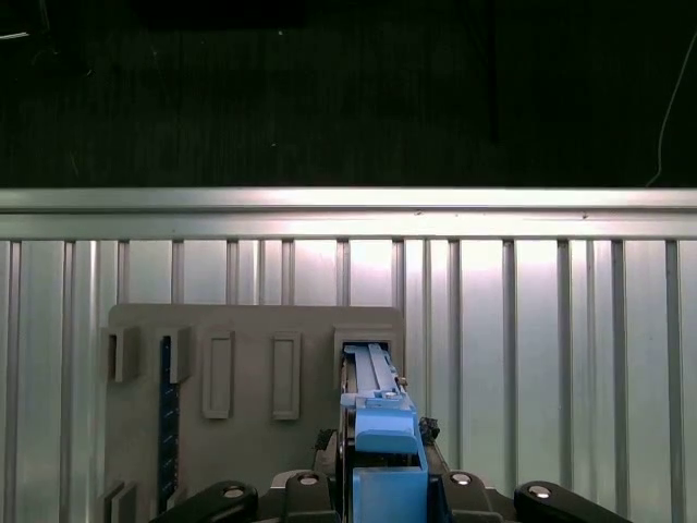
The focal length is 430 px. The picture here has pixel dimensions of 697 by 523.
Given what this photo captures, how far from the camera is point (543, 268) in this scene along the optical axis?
12.19 inches

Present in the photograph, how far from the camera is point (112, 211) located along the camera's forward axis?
12.13 inches

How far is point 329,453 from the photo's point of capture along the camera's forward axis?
136 millimetres

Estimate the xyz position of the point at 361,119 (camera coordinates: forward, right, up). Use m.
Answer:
(1.127, 0.037, 0.387)

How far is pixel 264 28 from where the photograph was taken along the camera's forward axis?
1.132 m

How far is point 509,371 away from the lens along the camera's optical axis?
1.008ft

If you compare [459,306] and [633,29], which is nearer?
[459,306]

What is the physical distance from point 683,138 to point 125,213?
1387 mm

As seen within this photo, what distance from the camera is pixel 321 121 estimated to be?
3.696 ft

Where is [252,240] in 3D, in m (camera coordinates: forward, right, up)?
(0.308, -0.068, 0.019)

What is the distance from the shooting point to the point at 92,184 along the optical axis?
44.25 inches

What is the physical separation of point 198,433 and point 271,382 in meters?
0.062

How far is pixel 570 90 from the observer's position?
1.139 metres

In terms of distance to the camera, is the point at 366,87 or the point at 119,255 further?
the point at 366,87

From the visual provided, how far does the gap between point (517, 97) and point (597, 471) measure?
3.465 feet

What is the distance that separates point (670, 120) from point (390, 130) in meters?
0.757

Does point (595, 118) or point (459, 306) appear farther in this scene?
point (595, 118)
